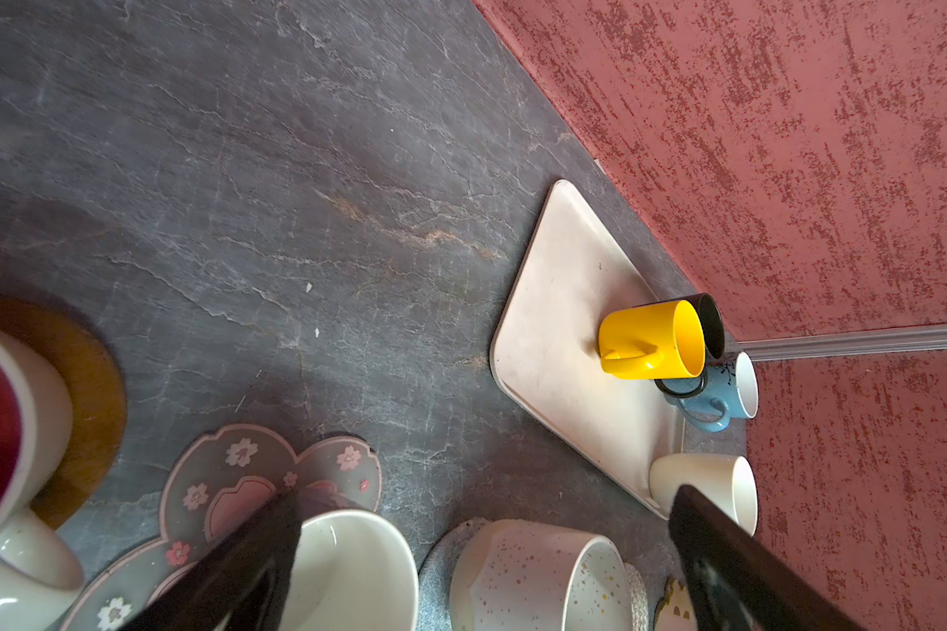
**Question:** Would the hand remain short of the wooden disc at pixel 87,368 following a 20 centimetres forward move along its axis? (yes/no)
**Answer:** No.

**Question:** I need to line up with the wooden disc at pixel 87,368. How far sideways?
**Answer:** That's 18.3 centimetres left.

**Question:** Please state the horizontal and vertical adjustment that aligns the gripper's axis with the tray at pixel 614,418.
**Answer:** Move 16.4 centimetres right and 25.2 centimetres down.

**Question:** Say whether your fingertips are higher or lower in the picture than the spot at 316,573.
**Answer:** In the picture, the fingertips appear higher than the spot at 316,573.

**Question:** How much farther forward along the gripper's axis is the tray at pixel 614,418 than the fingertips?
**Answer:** Approx. 29.1 centimetres.

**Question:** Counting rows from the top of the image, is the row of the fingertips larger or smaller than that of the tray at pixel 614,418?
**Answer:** The row number is larger for the fingertips.

